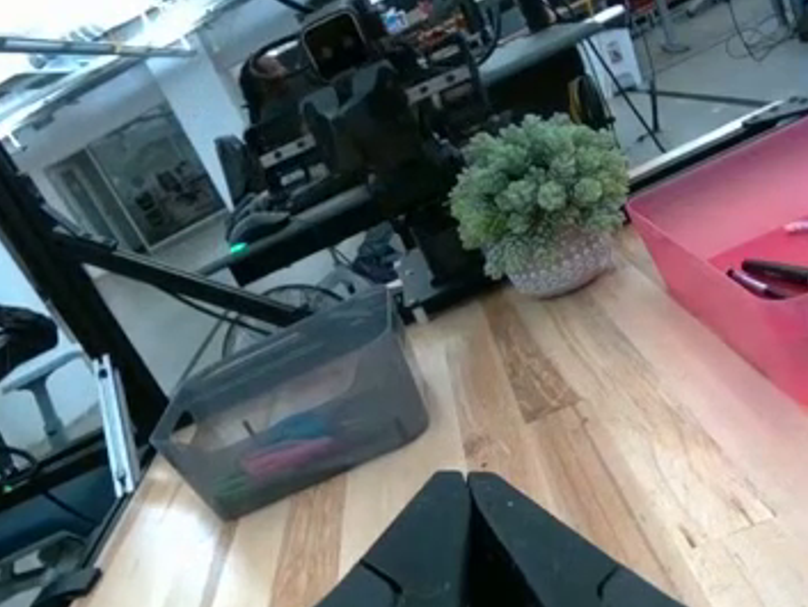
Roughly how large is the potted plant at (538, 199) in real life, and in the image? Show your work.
Real size ≈ 13.8 cm
Edges: (515, 285), (562, 117)
Size in the image = √((562 - 515)² + (285 - 117)²) = 174 px
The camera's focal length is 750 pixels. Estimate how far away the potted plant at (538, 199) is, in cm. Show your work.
Depth = focal length × real size / size in the image = 750 × 13.8 / 174 = 59.5 cm
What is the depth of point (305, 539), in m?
0.484
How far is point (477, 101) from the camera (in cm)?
55.5
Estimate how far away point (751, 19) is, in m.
5.592
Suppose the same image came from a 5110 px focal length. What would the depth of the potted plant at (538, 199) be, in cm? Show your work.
Depth = focal length × real size / size in the image = 5110 × 13.8 / 174 = 405.3 cm
